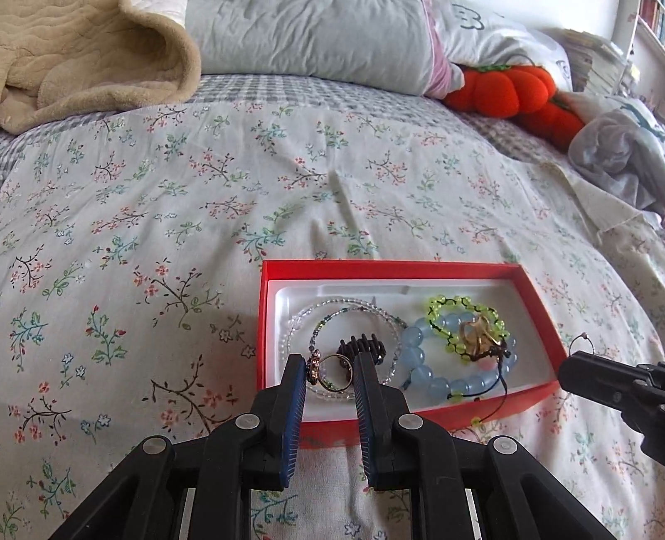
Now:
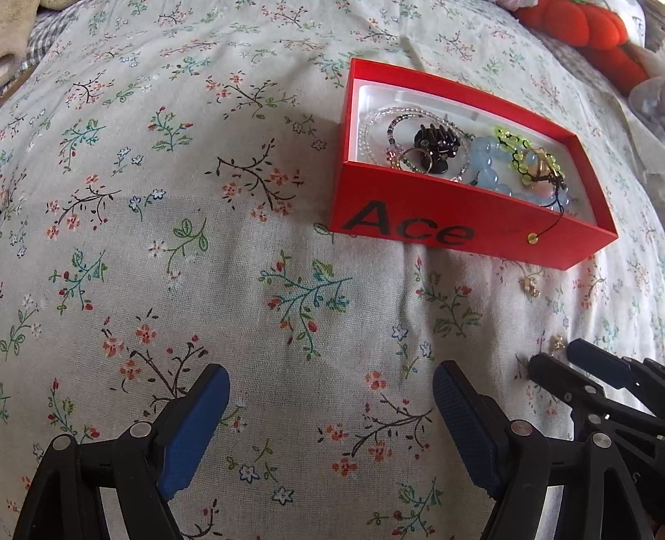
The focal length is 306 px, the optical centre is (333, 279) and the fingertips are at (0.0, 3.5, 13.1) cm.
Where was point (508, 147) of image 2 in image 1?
[441, 332]
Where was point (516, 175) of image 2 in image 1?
[454, 357]
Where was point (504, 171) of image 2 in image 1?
[440, 356]
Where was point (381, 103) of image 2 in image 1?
[302, 300]
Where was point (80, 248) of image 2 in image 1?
[48, 461]
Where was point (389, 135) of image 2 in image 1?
[310, 352]
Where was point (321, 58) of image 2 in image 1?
[244, 232]
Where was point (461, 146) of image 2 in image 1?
[389, 343]
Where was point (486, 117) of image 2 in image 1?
[418, 287]
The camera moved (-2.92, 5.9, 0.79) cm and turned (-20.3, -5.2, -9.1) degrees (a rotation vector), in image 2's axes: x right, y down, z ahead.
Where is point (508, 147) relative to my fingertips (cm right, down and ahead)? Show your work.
Match in image 1: (441, 332)
Lens distortion: too large to triangulate
Depth ≈ 14.3 cm
Right of the camera ≈ 10.1 cm
Down from the camera ≈ -7.6 cm
Offset = (right, down, depth) - fingertips = (10.1, -7.6, 14.3) - (0.0, 3.5, 13.1) = (10.1, -11.1, 1.2) cm
Between the fingers? no
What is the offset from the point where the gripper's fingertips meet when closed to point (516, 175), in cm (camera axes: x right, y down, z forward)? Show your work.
Match in image 1: (454, 357)
Lens distortion: too large to triangulate
Depth ≈ 14.6 cm
Right of the camera ≈ 10.5 cm
Down from the camera ≈ -6.0 cm
Offset = (right, down, depth) - fingertips = (10.5, -6.0, 14.6) - (0.0, 3.5, 13.1) = (10.5, -9.5, 1.5) cm
Between the fingers? no
